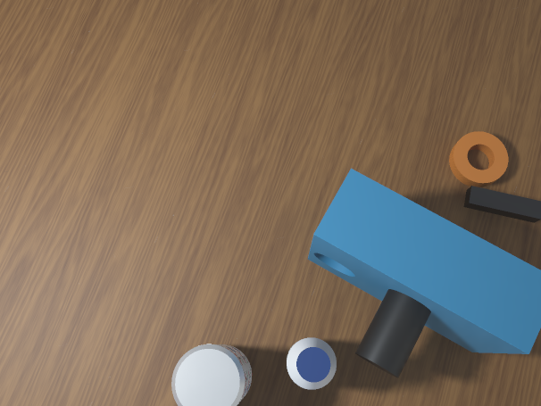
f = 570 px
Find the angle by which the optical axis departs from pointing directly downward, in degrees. 14°.
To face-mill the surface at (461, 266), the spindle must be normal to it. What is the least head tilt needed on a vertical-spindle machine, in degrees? 0°.
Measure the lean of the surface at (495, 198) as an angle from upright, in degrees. 90°.
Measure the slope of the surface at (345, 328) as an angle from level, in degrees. 0°.
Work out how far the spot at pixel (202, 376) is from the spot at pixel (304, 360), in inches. 4 in.
